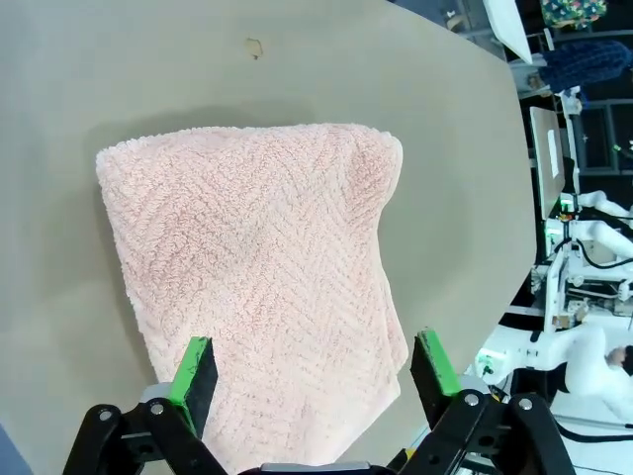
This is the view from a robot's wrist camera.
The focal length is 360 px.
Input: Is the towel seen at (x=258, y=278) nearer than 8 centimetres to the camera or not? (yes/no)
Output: No.
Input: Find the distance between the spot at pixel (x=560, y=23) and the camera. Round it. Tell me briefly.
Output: 193 centimetres.
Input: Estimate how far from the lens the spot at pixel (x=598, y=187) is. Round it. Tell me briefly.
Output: 334 centimetres or so.
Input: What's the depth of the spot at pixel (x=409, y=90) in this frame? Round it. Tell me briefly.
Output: 42 centimetres or so.
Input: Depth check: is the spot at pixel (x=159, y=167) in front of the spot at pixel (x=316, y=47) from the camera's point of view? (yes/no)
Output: Yes.
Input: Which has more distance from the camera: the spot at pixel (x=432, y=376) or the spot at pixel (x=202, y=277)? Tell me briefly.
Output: The spot at pixel (x=202, y=277), I'd say.
